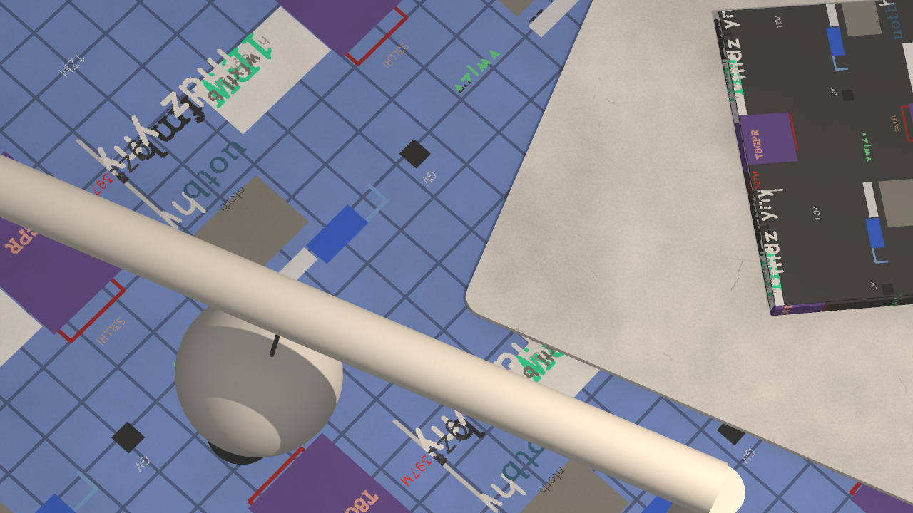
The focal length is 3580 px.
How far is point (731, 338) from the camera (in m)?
1.496
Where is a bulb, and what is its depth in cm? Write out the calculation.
Position in the image: (252, 388)
Edge pixels: (175, 365), (322, 428)
Size in the image = √((322 - 175)² + (428 - 365)²) = 160 px
Actual size ≈ 5.4 cm
Distance from the camera = focal length × actual size / size in the image = 3580 × 5.4 / 160 = 120.8 cm
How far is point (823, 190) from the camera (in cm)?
151.9
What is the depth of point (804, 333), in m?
1.503
